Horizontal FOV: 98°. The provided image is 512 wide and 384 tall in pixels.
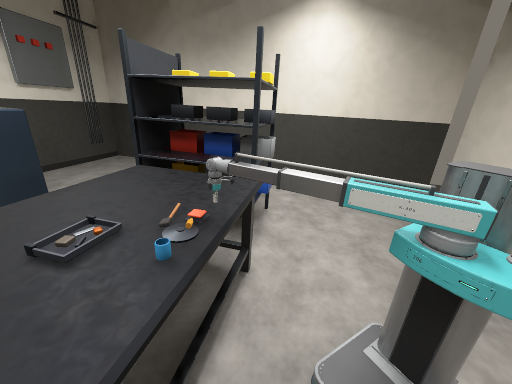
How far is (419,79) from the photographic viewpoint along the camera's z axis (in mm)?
4019

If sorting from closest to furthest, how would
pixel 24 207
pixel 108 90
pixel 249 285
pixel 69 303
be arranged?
pixel 69 303, pixel 24 207, pixel 249 285, pixel 108 90

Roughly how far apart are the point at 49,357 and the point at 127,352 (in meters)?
0.178

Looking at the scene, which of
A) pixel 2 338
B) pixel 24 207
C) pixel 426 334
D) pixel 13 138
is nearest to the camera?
pixel 2 338

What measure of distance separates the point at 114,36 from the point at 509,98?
7.473 meters

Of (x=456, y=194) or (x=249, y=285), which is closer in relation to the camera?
(x=456, y=194)

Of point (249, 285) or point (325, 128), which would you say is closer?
point (249, 285)

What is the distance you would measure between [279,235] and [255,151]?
43.65 inches

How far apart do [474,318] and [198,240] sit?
1089 mm

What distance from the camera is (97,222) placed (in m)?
1.040

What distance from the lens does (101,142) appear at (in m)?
5.610

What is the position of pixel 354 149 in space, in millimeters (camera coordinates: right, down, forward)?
(2056, -887, 4660)

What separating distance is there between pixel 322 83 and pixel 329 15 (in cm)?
110.9

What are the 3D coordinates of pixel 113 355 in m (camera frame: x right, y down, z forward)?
(-0.334, 0.383, 0.524)

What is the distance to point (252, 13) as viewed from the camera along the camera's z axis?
4300 millimetres

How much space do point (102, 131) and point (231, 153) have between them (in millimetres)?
4774

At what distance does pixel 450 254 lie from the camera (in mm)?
675

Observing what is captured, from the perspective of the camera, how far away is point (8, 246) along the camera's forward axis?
0.875 metres

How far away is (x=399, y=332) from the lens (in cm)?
104.3

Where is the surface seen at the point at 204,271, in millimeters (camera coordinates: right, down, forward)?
(-473, 730, 2050)

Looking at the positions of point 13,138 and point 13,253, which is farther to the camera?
point 13,138

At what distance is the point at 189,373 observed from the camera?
1.046 m

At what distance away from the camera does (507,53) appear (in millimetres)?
3374
